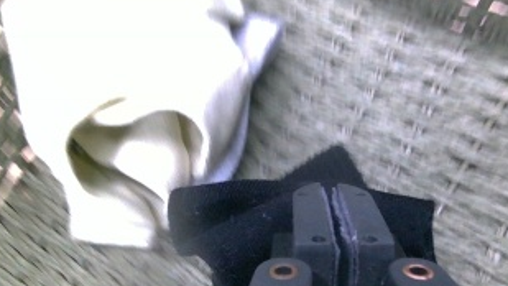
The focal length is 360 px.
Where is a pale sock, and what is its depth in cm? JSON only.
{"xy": [125, 119], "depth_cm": 11.4}
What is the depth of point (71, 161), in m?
0.12
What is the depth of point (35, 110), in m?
0.12
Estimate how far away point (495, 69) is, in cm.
15.6
